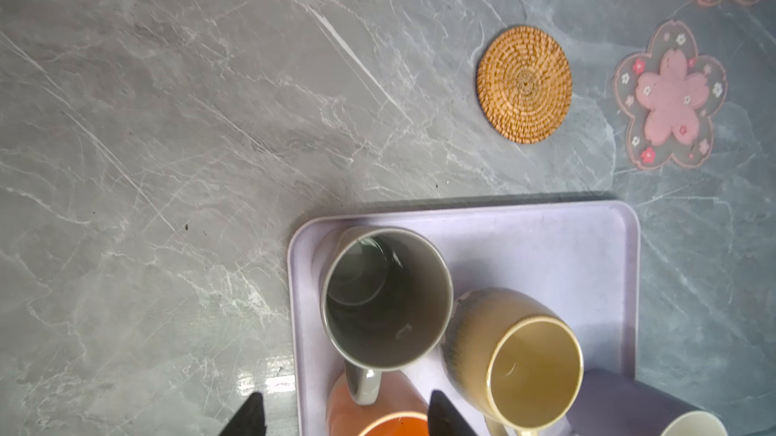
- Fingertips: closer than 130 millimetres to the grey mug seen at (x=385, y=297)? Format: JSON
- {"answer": false}
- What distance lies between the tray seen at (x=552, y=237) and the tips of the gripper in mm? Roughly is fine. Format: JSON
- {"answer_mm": 317}
